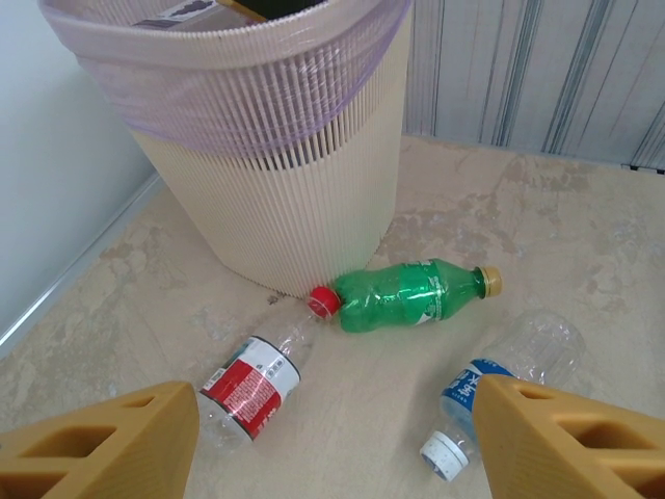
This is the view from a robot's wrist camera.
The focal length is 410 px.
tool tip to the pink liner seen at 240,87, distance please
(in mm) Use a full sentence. The Euclidean distance from the gripper fingertips to the pink liner seen at 240,87 is 202mm.
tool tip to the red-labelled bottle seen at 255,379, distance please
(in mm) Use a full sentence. The Euclidean distance from the gripper fingertips to the red-labelled bottle seen at 255,379 is 262mm.
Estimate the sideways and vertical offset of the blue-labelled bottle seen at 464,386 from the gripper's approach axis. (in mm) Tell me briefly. Go 105mm to the right and 165mm down.
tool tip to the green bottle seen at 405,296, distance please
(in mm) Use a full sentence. The Euclidean distance from the gripper fingertips to the green bottle seen at 405,296 is 295mm.
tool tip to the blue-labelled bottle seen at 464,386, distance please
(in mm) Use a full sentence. The Euclidean distance from the gripper fingertips to the blue-labelled bottle seen at 464,386 is 257mm.
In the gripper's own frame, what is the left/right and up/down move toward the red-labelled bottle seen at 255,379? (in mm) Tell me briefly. Go 63mm to the left and 175mm down.
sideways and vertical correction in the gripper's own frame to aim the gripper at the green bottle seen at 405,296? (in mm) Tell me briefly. It's 70mm to the right and 137mm down.
